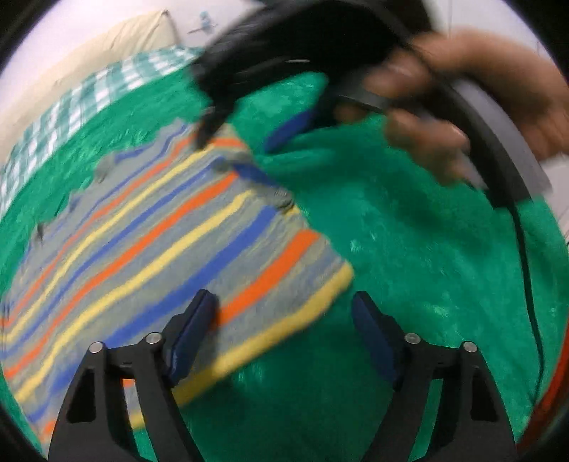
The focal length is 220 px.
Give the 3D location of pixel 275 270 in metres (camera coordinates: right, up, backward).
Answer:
(-0.004, -0.021, -0.129)

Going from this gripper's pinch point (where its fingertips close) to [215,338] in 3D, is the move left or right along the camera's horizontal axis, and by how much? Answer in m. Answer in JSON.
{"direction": "left", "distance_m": 0.036}

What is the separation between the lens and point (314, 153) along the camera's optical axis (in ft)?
0.653

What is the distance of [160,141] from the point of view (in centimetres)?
22.2

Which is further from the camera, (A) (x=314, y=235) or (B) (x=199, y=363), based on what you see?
(A) (x=314, y=235)

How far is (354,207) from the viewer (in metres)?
0.160

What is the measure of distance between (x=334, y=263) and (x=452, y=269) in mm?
94

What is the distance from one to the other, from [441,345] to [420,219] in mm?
98

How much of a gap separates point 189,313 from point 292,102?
0.934 ft

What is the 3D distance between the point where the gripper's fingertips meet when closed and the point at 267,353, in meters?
0.039

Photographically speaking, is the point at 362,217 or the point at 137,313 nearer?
the point at 137,313

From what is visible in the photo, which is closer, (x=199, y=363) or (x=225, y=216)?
(x=199, y=363)

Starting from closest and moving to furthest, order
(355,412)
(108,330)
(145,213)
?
(355,412)
(108,330)
(145,213)

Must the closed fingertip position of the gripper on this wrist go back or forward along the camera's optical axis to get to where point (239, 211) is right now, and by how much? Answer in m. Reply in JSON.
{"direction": "forward", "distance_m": 0.023}

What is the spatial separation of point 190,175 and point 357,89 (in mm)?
152

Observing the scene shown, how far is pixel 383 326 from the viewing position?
0.079 metres

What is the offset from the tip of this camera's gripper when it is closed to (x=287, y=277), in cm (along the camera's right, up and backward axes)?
(0.4, 1.0, 0.4)

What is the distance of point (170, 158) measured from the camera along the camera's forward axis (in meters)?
0.198

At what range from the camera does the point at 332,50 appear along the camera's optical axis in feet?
0.260

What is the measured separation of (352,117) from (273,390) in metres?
0.157

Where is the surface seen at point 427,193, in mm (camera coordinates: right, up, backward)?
(134, 38, -165)

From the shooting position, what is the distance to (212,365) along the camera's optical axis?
99 mm

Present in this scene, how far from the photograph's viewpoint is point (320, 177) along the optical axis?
0.590 ft

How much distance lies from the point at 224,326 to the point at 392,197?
15.8cm

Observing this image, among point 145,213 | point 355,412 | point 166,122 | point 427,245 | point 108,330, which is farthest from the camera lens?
point 166,122

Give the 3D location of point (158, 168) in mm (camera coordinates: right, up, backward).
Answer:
(-128, 69, -193)

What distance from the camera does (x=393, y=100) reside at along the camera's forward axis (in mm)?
85
